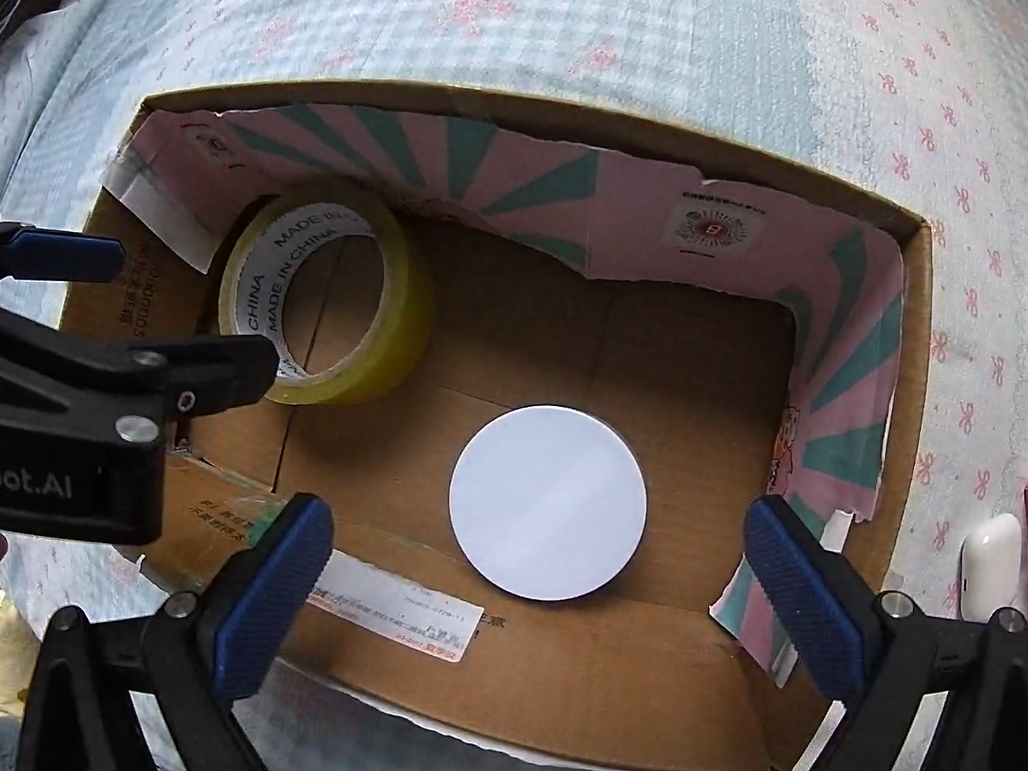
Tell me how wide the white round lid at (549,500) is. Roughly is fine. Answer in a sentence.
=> The breadth of the white round lid at (549,500) is about 3 in.
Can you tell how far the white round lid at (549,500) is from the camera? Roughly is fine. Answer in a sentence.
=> The white round lid at (549,500) appears at a camera distance of 6 in.
